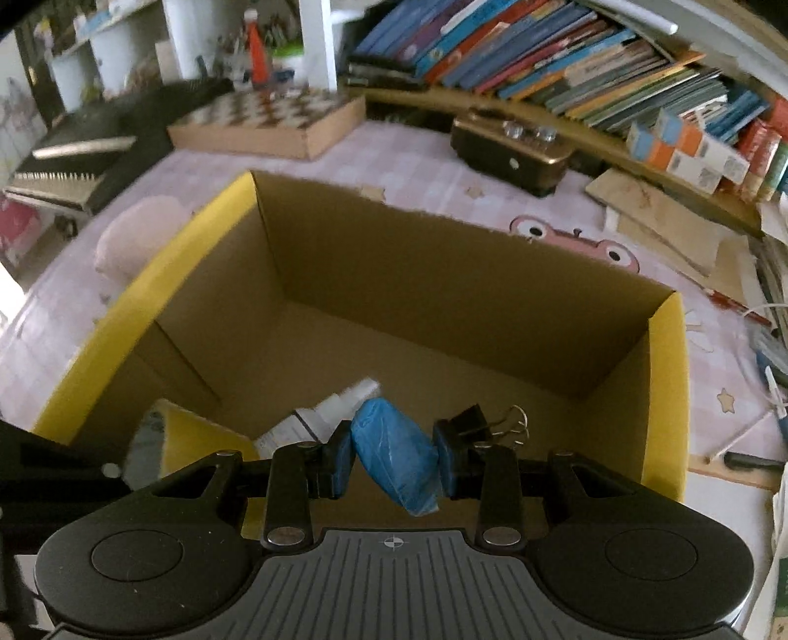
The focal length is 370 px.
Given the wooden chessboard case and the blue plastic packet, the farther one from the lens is the wooden chessboard case.
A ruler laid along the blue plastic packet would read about 0.043 metres.
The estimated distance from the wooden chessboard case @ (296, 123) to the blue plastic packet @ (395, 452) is 0.408 metres.
